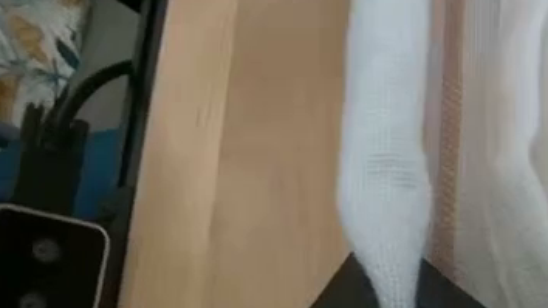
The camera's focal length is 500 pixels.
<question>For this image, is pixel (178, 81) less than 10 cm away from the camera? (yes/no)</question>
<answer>no</answer>
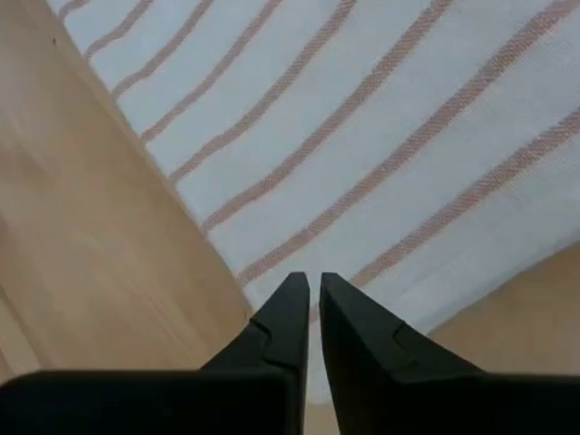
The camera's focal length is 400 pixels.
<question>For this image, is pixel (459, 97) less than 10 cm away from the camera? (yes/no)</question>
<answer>no</answer>
